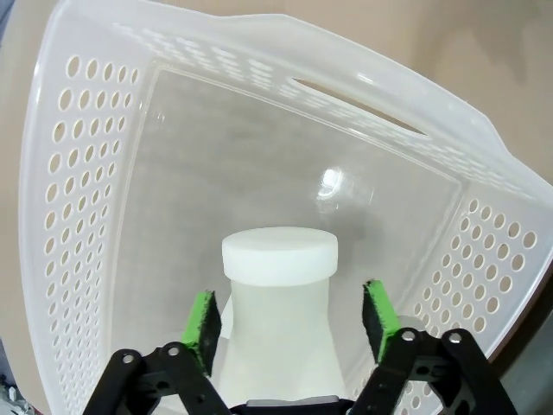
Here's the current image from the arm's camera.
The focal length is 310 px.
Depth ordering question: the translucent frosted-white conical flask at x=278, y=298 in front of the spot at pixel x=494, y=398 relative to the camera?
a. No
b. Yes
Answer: a
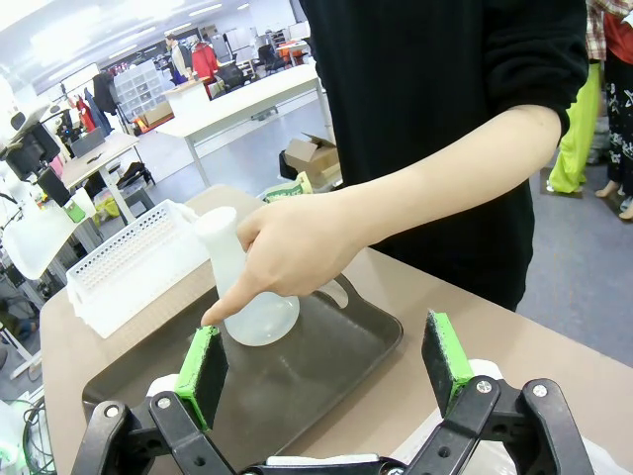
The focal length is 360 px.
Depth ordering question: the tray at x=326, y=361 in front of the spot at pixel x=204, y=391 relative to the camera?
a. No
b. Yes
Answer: a
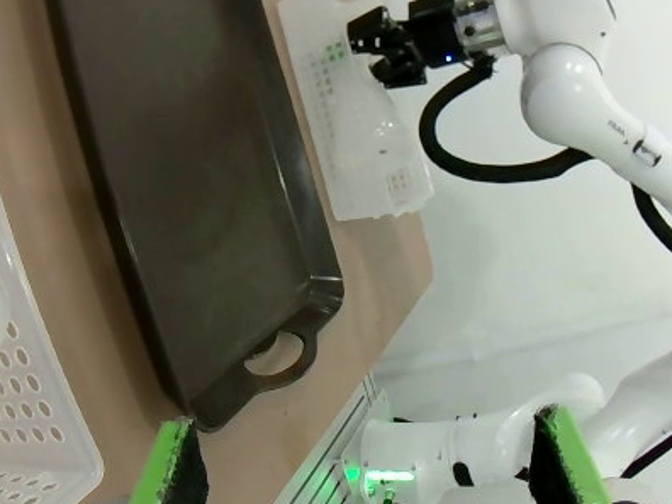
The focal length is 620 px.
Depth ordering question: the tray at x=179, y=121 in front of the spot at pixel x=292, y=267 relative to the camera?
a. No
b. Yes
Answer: b
